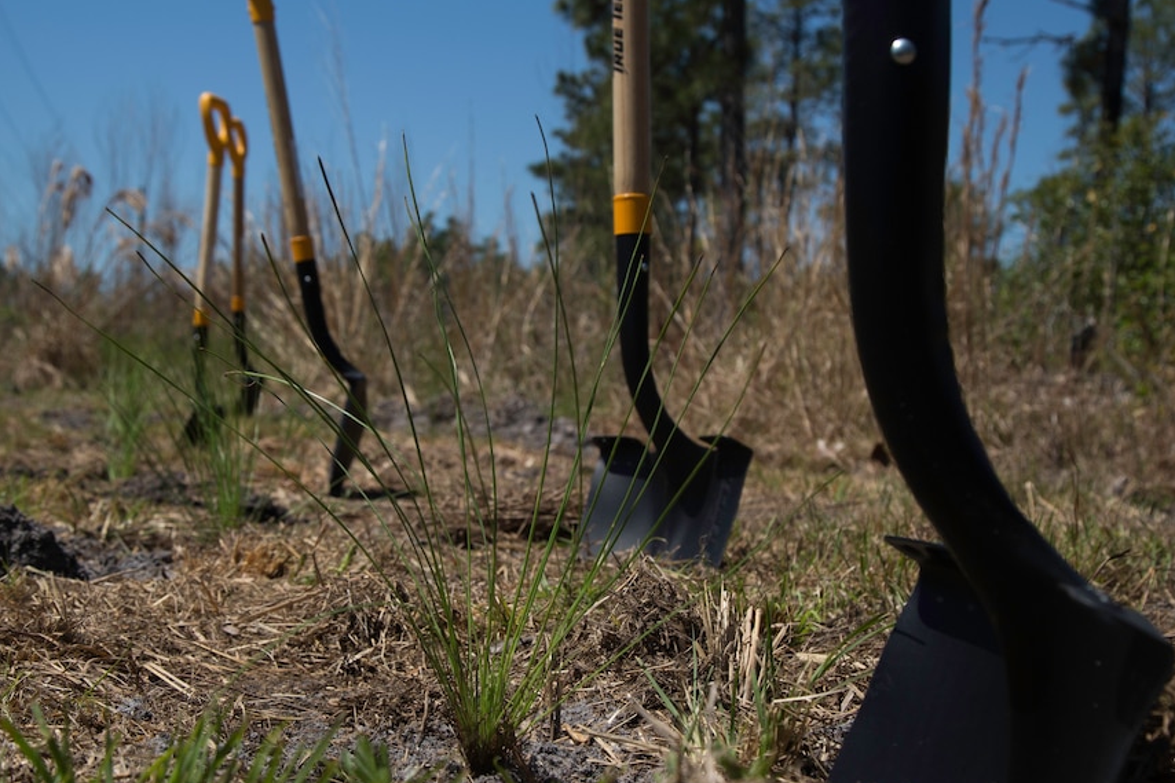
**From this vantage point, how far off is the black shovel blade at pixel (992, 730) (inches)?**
20.3 in

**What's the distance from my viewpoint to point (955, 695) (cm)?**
53.7 cm

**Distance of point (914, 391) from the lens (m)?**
0.502 m

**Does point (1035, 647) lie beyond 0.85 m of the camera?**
No

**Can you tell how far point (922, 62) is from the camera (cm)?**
49.2 cm

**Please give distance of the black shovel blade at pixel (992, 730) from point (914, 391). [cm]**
14.7 cm

